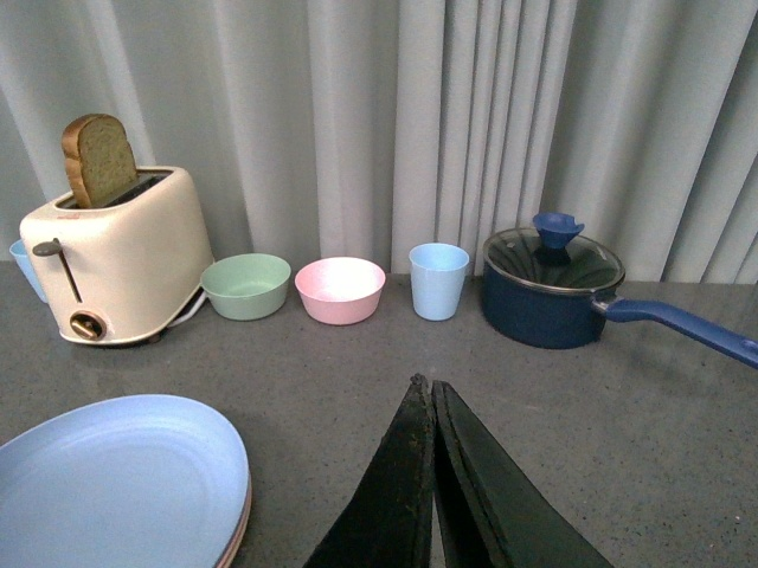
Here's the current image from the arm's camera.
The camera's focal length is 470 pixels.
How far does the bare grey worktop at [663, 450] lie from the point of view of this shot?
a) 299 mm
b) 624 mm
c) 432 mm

c) 432 mm

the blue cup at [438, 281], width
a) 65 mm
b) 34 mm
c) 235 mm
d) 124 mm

a) 65 mm

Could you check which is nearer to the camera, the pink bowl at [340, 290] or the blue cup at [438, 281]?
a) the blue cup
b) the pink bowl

a) the blue cup

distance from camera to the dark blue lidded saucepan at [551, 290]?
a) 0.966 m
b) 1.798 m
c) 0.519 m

c) 0.519 m

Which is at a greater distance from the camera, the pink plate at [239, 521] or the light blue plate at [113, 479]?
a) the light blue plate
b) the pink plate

a) the light blue plate

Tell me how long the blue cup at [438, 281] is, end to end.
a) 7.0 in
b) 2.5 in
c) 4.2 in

c) 4.2 in

